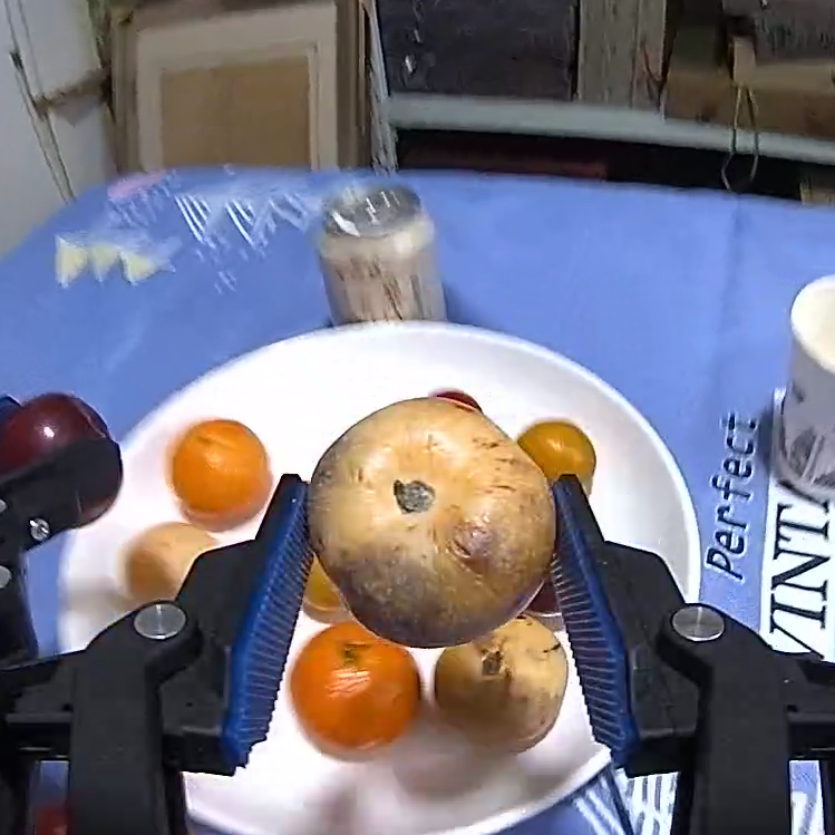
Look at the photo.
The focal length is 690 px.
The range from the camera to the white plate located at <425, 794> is 19.0 centimetres.
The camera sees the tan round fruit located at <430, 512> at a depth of 10.6 centimetres.
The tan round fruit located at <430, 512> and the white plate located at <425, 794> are 15.3 centimetres apart.
